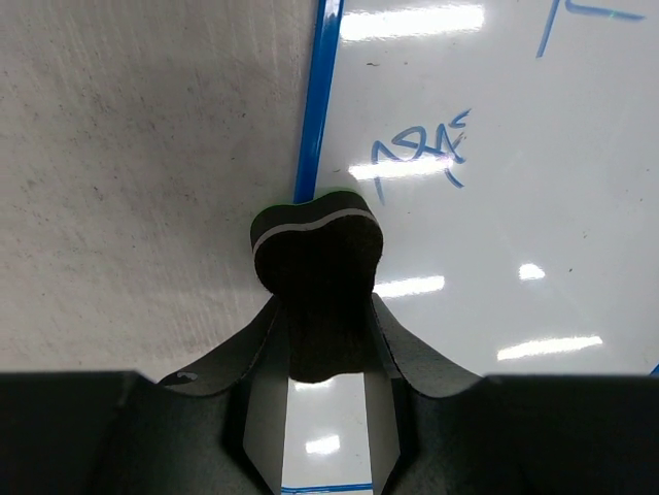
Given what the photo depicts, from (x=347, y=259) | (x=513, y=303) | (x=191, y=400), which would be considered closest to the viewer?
(x=191, y=400)

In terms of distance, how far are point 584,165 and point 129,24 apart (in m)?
0.15

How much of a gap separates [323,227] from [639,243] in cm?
13.3

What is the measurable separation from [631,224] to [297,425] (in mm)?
176

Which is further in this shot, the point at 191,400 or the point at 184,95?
the point at 184,95

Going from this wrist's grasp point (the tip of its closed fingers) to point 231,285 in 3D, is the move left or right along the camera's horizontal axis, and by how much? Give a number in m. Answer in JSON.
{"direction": "left", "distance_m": 0.037}

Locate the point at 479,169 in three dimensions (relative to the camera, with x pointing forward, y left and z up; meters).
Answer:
(0.137, -0.050, 0.029)

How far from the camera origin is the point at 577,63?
119mm

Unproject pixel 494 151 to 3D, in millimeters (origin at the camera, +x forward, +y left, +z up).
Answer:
(133, -54, 34)

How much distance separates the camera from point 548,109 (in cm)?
12.7

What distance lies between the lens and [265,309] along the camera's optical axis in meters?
0.12

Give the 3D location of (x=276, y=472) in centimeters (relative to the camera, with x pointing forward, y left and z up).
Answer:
(9.5, 1.3, -5.2)

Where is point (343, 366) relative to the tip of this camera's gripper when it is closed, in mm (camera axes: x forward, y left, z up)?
(0, -6, -25)

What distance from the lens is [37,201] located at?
0.401 ft

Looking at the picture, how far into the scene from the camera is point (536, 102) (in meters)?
0.12

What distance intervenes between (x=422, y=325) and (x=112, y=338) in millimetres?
128

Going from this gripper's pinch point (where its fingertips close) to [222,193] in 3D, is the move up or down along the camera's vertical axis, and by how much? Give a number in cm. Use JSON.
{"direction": "up", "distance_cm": 3.7}

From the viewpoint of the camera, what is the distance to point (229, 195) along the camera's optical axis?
0.13m

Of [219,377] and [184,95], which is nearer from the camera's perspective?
[219,377]

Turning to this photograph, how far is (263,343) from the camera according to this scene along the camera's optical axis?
94mm

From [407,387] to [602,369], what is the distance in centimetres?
19.6

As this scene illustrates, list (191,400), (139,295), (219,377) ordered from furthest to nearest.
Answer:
(139,295)
(219,377)
(191,400)

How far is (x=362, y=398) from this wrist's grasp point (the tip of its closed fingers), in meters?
0.08

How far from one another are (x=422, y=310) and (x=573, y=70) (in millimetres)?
100

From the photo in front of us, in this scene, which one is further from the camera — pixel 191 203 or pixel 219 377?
pixel 191 203

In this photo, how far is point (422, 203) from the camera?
143 mm

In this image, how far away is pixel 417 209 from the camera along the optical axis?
0.14 m
